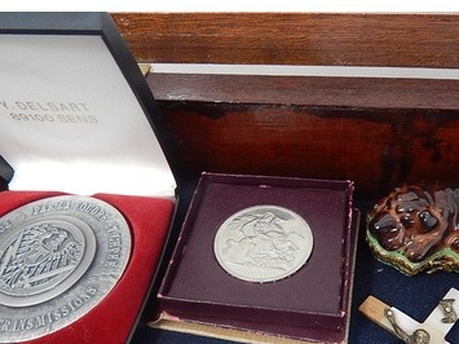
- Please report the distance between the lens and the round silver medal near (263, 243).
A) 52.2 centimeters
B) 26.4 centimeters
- B)
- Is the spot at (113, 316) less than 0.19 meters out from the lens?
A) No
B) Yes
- A)
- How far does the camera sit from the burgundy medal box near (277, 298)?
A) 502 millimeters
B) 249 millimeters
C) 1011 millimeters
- B)
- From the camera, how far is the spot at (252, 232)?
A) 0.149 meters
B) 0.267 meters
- B)
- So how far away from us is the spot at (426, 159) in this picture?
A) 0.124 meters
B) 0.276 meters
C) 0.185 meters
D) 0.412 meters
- B)
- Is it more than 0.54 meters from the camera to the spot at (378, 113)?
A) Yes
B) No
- B)
